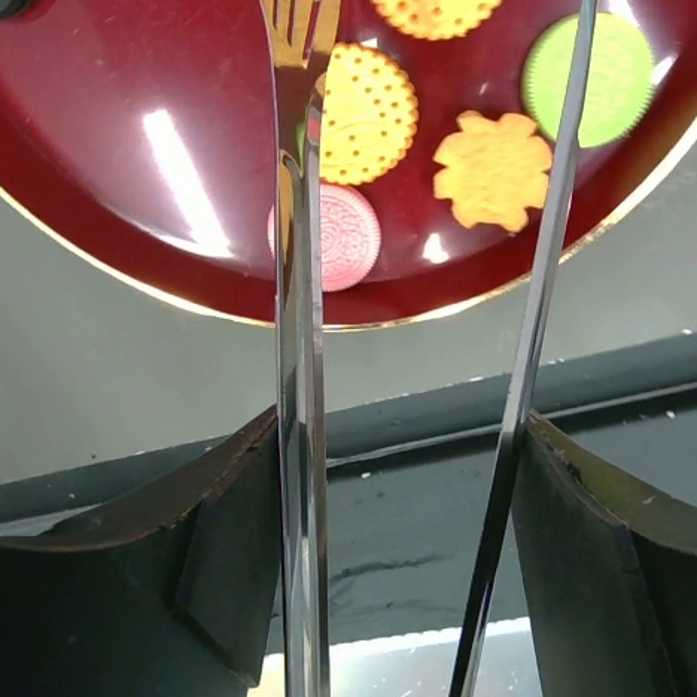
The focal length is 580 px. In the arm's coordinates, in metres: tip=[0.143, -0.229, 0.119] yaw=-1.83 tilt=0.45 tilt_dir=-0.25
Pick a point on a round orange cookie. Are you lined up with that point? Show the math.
Round orange cookie: at (428, 11)
Going straight down, the gripper lands at: (402, 293)
Gap right in the image ≈ 0.009 m
Gap up in the image ≈ 0.100 m
Image right, in the arm's axes = (cos(yaw), sin(yaw)) = (cos(-1.83), sin(-1.83)) = (-0.256, -0.967)
Image up, in the arm's axes = (-sin(yaw), cos(yaw)) = (0.967, -0.256)
Move = gap right × image right + gap up × image up = 0.009 × (-0.256, -0.967) + 0.100 × (0.967, -0.256) = (0.094, -0.034) m
Goal = tip + move = (0.143, -0.229) + (0.094, -0.034) = (0.237, -0.263) m
Length of the move = √(0.094² + (-0.034)²) = 0.100 m
Lined up (within 0.02 m)? 0.100 ≥ 0.02, so no
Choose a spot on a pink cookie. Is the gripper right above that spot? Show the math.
Pink cookie: at (349, 219)
Going straight down, the gripper lands at: (402, 293)
Gap right in the image ≈ -0.021 m
Gap up in the image ≈ 0.029 m
Image right, in the arm's axes = (cos(yaw), sin(yaw)) = (cos(-1.83), sin(-1.83)) = (-0.256, -0.967)
Image up, in the arm's axes = (-sin(yaw), cos(yaw)) = (0.967, -0.256)
Move = gap right × image right + gap up × image up = -0.021 × (-0.256, -0.967) + 0.029 × (0.967, -0.256) = (0.033, 0.013) m
Goal = tip + move = (0.143, -0.229) + (0.033, 0.013) = (0.176, -0.216) m
Length of the move = √(0.033² + 0.013²) = 0.035 m
Lined up (within 0.02 m)? 0.035 ≥ 0.02, so no
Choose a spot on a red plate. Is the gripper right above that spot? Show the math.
Red plate: at (113, 107)
Going straight down, the gripper lands at: (402, 293)
Gap right in the image ≈ -0.110 m
Gap up in the image ≈ 0.071 m
Image right, in the arm's axes = (cos(yaw), sin(yaw)) = (cos(-1.83), sin(-1.83)) = (-0.256, -0.967)
Image up, in the arm's axes = (-sin(yaw), cos(yaw)) = (0.967, -0.256)
Move = gap right × image right + gap up × image up = -0.110 × (-0.256, -0.967) + 0.071 × (0.967, -0.256) = (0.097, 0.088) m
Goal = tip + move = (0.143, -0.229) + (0.097, 0.088) = (0.240, -0.141) m
Length of the move = √(0.097² + 0.088²) = 0.131 m
Lined up (within 0.02 m)? 0.131 ≥ 0.02, so no
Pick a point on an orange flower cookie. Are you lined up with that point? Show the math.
Orange flower cookie: at (498, 161)
Going straight down, the gripper lands at: (402, 293)
Gap right in the image ≈ 0.035 m
Gap up in the image ≈ 0.052 m
Image right, in the arm's axes = (cos(yaw), sin(yaw)) = (cos(-1.83), sin(-1.83)) = (-0.256, -0.967)
Image up, in the arm's axes = (-sin(yaw), cos(yaw)) = (0.967, -0.256)
Move = gap right × image right + gap up × image up = 0.035 × (-0.256, -0.967) + 0.052 × (0.967, -0.256) = (0.041, -0.047) m
Goal = tip + move = (0.143, -0.229) + (0.041, -0.047) = (0.184, -0.276) m
Length of the move = √(0.041² + (-0.047)²) = 0.062 m
Lined up (within 0.02 m)? 0.062 ≥ 0.02, so no
